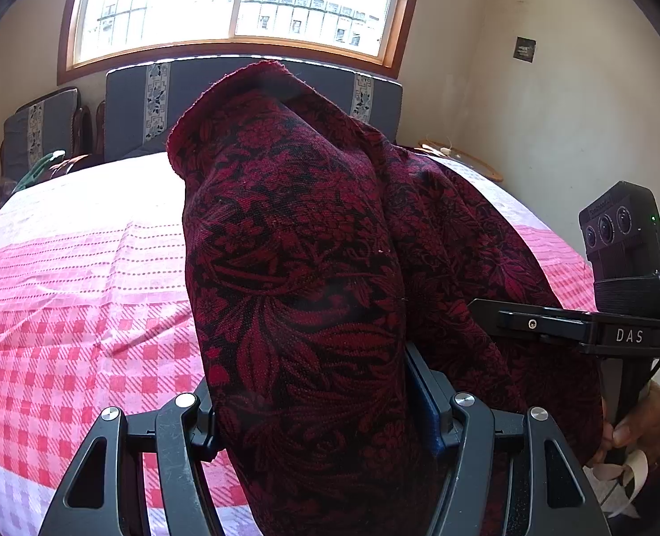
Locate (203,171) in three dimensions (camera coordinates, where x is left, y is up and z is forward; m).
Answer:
(0.048, 0.037, 0.092)

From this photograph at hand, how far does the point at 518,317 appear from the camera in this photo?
12.3cm

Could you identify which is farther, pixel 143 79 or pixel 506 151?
pixel 506 151

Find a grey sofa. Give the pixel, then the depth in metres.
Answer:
(188,83), 0.930 metres

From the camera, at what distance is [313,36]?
1220mm

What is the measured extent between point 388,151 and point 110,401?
0.237 m

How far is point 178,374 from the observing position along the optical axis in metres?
0.161

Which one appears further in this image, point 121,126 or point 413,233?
point 121,126

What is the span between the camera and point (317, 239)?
0.268 ft

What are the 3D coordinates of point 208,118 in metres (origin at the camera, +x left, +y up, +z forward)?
(0.048, 0.061, 0.091)

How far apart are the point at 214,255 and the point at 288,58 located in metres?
1.564

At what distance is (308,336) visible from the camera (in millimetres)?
75

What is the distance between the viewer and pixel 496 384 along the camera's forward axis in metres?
0.108

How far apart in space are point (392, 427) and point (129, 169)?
22.77 inches

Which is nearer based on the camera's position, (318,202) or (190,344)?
(318,202)

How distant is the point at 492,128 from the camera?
142.5cm

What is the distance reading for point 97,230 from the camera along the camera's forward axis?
262 mm

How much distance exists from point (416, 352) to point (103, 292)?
0.260m
